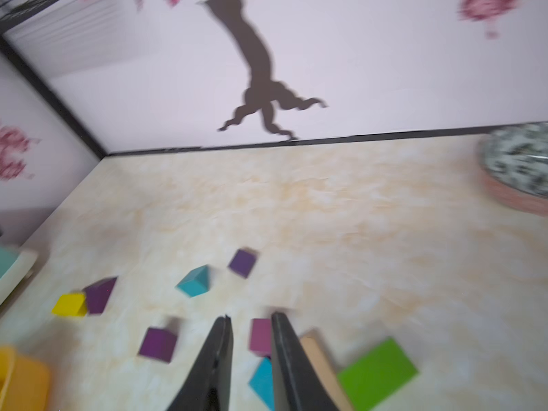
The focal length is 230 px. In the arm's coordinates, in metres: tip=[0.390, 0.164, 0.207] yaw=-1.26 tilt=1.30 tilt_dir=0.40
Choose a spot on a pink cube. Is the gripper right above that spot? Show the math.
Pink cube: pixel (261, 335)
Going straight down, the gripper lands at: (311, 405)
Offset right in the picture ~ -0.039 m
Offset up in the picture ~ 0.050 m
Picture right, in the arm's axes = (cos(yaw), sin(yaw)) = (cos(-1.26), sin(-1.26)) = (0.306, -0.952)
Picture up, in the arm's axes = (-sin(yaw), cos(yaw)) = (0.952, 0.306)
Move = offset right * picture right + offset up * picture up = -0.039 * (0.306, -0.952) + 0.050 * (0.952, 0.306) = (0.036, 0.052) m
Target = tip + move = (0.390, 0.164) + (0.036, 0.052) = (0.426, 0.216) m
Length of the move = sqrt(0.036**2 + 0.052**2) = 0.063 m
Lined up (within 0.02 m)? 0.063 >= 0.02, so no
